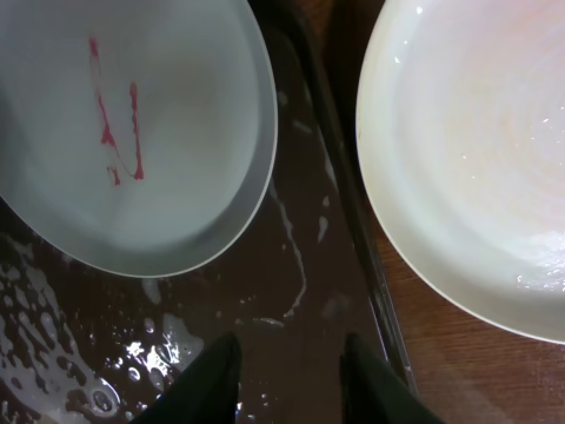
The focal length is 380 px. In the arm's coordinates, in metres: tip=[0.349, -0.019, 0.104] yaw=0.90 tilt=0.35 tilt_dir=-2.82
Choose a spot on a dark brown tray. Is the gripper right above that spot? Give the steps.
Dark brown tray: at (210, 318)
Spot straight below the gripper: (351, 230)
Gap right in the picture ≈ -0.085 m
Gap up in the picture ≈ -0.066 m
Picture right, in the arm's axes = (cos(yaw), sin(yaw)) = (cos(0.90), sin(0.90)) = (0.622, 0.783)
Picture up, in the arm's axes = (-sin(yaw), cos(yaw)) = (-0.783, 0.622)
Move = gap right * picture right + gap up * picture up = -0.085 * (0.622, 0.783) + (-0.066) * (-0.783, 0.622) = (-0.001, -0.108) m
Goal = tip + move = (0.349, -0.019) + (-0.001, -0.108) = (0.348, -0.127) m
Length of the move = sqrt((-0.001)^2 + (-0.108)^2) = 0.108 m
Lined up (within 0.02 m)? 0.108 >= 0.02, so no
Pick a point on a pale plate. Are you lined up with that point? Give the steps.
Pale plate: at (108, 130)
Spot straight below the gripper: (351, 230)
Gap right in the picture ≈ -0.137 m
Gap up in the picture ≈ 0.049 m
Picture right, in the arm's axes = (cos(yaw), sin(yaw)) = (cos(0.90), sin(0.90)) = (0.622, 0.783)
Picture up, in the arm's axes = (-sin(yaw), cos(yaw)) = (-0.783, 0.622)
Move = gap right * picture right + gap up * picture up = -0.137 * (0.622, 0.783) + 0.049 * (-0.783, 0.622) = (-0.124, -0.077) m
Goal = tip + move = (0.349, -0.019) + (-0.124, -0.077) = (0.225, -0.096) m
Length of the move = sqrt((-0.124)^2 + (-0.077)^2) = 0.146 m
Lined up (within 0.02 m)? 0.146 >= 0.02, so no
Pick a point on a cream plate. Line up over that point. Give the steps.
Cream plate: at (526, 153)
Spot straight below the gripper: (351, 230)
Gap right in the picture ≈ 0.075 m
Gap up in the picture ≈ 0.042 m
Picture right, in the arm's axes = (cos(yaw), sin(yaw)) = (cos(0.90), sin(0.90)) = (0.622, 0.783)
Picture up, in the arm's axes = (-sin(yaw), cos(yaw)) = (-0.783, 0.622)
Move = gap right * picture right + gap up * picture up = 0.075 * (0.622, 0.783) + 0.042 * (-0.783, 0.622) = (0.014, 0.085) m
Goal = tip + move = (0.349, -0.019) + (0.014, 0.085) = (0.363, 0.066) m
Length of the move = sqrt(0.014^2 + 0.085^2) = 0.086 m
Already lined up (within 0.02 m)? 0.086 >= 0.02, so no
